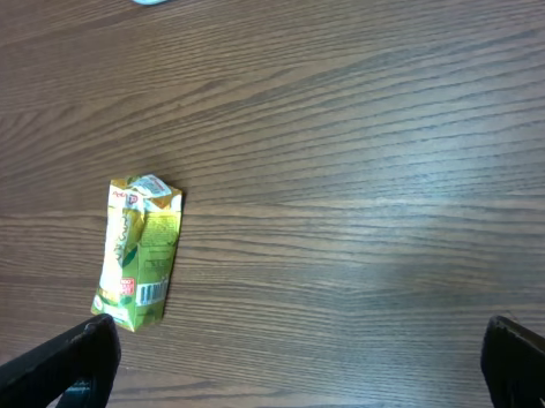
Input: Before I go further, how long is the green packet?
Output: Approx. 13.9 centimetres
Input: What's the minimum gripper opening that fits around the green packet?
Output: Approx. 6.0 centimetres
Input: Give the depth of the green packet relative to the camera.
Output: Approx. 33.2 centimetres
